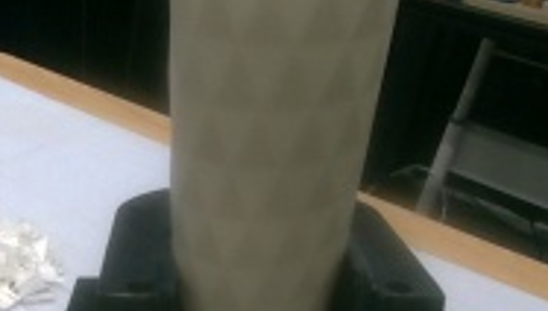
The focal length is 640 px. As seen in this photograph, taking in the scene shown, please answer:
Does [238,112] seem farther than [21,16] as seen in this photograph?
No

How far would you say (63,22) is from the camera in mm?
1698

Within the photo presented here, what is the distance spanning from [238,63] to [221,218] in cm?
1.9

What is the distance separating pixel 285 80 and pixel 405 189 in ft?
6.245

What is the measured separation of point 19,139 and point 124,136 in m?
0.098

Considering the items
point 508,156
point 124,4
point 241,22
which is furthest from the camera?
point 508,156

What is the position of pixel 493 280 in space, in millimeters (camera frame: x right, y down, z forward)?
(162, 94, 494)

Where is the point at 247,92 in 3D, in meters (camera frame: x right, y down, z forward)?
(-0.003, -0.006, 0.068)

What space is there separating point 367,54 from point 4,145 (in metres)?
0.530

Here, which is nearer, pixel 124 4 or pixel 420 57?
pixel 124 4

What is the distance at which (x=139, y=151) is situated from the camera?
58.2 centimetres

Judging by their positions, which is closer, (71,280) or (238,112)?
(238,112)

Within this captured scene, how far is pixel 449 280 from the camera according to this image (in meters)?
0.482

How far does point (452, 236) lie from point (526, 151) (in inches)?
47.37

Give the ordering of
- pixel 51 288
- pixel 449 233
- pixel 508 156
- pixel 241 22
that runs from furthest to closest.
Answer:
pixel 508 156
pixel 449 233
pixel 51 288
pixel 241 22

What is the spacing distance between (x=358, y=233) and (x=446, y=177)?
5.700 ft

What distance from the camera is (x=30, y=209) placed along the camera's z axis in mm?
457

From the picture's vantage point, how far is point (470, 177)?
5.842 ft

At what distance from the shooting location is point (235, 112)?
0.228ft

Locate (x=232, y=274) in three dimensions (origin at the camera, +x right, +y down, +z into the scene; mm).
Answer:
(-5, 15, 79)

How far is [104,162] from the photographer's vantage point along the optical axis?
0.546 meters

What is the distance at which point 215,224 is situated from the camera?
0.076 meters

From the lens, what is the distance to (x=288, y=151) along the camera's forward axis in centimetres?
7.1
